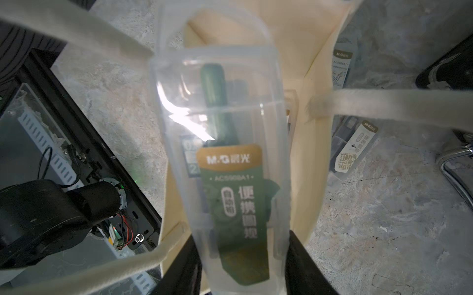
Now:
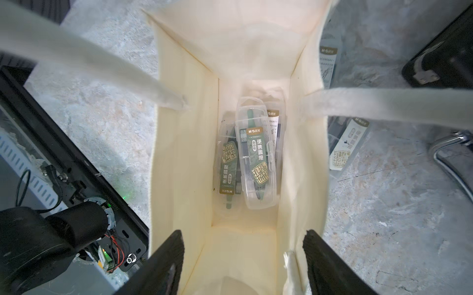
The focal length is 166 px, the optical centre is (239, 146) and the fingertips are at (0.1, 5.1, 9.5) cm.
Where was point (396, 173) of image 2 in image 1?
[401, 180]
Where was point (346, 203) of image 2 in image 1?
[348, 206]
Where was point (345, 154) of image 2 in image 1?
[351, 157]
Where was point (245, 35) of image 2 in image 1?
[264, 35]
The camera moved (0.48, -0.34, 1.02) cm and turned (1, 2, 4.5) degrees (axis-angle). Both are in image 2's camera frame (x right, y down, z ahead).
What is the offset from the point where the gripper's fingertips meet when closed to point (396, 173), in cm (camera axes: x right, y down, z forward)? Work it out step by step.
Match in image 1: (401, 180)
Lens distortion: small
Corrected for the turn = (401, 180) rotated by (-1, -2, -4.5) degrees = (393, 170)
Parallax in x = 393 − 396 = -3 px, too small to triangulate
Depth ≈ 23.0 cm
Right of the camera = (x − centre x) × depth / focal length = (396 − 239) × 23.0 / 166 = 21.8 cm
Down from the camera = (y − centre y) × depth / focal length = (173 − 146) × 23.0 / 166 = 3.7 cm
From the fingertips = (right, down, depth) − fingertips = (21.8, 3.7, 23.0) − (0.1, 5.1, 9.5) = (21.7, -1.4, 13.5) cm
Is that point where the fingertips would close? no
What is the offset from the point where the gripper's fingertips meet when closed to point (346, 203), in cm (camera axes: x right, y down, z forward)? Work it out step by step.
Match in image 1: (348, 206)
Lens distortion: small
Corrected for the turn = (348, 206) rotated by (-1, -2, -4.5) degrees = (345, 200)
Parallax in y = 200 − 203 = -3 px, too small to triangulate
Depth ≈ 24.2 cm
Right of the camera ≈ 15.5 cm
Down from the camera ≈ 7.9 cm
From the fingertips = (right, down, depth) − fingertips = (15.5, 7.9, 24.2) − (0.1, 5.1, 9.5) = (15.4, 2.8, 14.7) cm
Is that point where the fingertips would close? no
